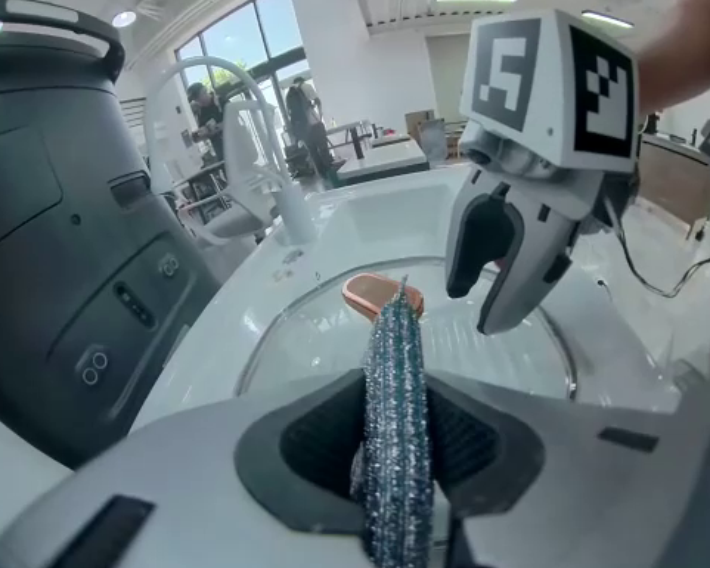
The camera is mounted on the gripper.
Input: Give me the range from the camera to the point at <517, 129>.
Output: I'd estimate 6.5cm.
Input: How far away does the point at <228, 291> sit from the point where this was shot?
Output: About 32.1cm.
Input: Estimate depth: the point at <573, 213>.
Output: Looks like 6.9cm.
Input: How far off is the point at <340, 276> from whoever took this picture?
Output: Estimated at 32.3cm.
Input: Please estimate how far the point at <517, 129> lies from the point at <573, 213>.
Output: approx 4.8cm
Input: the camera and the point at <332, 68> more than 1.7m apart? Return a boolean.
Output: True
